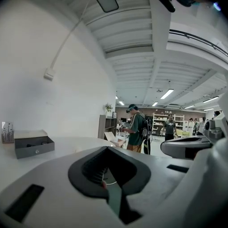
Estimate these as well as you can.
Q: what depth is point (149, 106) at
Reply in plain English.
A: It's 15.1 ft away.
Q: Figure out whether point (115, 133) or point (135, 80) is nearer the camera. Reply in plain English.
A: Point (115, 133), I think.
Q: I'm trying to tell which is farther from the camera, point (100, 81) or point (90, 104). Reply in plain English.
A: I'd go with point (100, 81).
Q: depth of point (159, 89) relative to point (100, 124), how much more
Reply in plain English.
A: 5.1 ft.
